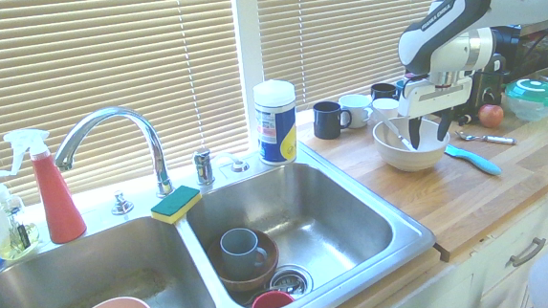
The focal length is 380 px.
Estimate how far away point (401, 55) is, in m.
0.729
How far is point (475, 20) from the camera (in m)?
0.561
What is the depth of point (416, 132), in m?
0.884
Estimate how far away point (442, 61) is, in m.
0.701
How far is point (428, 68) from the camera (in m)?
0.711
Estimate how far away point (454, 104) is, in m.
0.898
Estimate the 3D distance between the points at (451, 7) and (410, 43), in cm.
11.9
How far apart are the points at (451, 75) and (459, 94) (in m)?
0.099
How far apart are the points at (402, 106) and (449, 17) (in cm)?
28.2
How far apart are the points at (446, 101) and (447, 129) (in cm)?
8.8
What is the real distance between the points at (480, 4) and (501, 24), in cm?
4.9
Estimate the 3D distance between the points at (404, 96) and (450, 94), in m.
0.131
